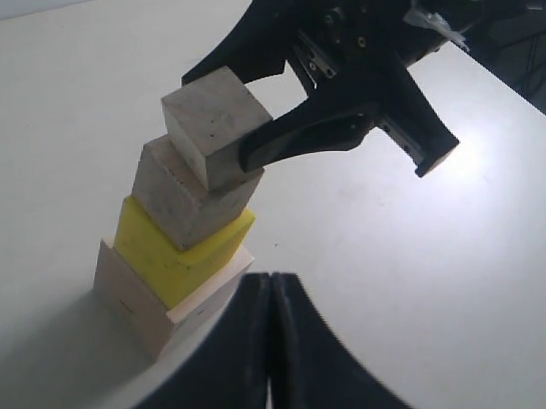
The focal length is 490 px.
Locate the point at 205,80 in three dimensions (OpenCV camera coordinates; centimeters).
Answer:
(-3.3, -6.2, 24.2)

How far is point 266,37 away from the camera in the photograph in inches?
10.23

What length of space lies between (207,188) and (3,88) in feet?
1.118

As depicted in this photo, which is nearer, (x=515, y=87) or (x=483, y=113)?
(x=483, y=113)

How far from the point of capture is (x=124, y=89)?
53.7 cm

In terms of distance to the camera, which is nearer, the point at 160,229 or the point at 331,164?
the point at 160,229

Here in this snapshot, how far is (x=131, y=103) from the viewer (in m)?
0.529

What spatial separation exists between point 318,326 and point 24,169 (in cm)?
42.2

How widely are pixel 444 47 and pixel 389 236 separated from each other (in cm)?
45.6

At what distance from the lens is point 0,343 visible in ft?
1.176

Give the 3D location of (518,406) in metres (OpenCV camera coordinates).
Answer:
(0.229, 0.188, 0.476)

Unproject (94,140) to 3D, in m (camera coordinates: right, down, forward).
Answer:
(-0.176, -0.063, 0.484)

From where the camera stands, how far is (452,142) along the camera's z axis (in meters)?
0.217

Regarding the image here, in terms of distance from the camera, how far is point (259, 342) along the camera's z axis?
8.6 centimetres

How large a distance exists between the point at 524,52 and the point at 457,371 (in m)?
2.112

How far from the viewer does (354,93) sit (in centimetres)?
22.9

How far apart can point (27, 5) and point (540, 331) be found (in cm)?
66.6

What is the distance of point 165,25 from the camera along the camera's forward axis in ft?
2.046

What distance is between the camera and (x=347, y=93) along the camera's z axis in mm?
229

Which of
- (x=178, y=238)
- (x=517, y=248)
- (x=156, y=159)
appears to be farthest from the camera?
(x=517, y=248)

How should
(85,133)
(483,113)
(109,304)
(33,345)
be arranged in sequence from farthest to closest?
1. (483,113)
2. (85,133)
3. (109,304)
4. (33,345)

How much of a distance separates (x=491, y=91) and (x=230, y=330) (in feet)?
2.716

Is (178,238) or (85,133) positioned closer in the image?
(178,238)
